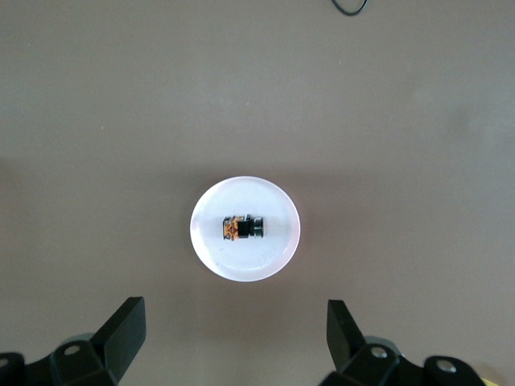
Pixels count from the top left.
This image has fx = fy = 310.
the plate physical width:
0.184 meters
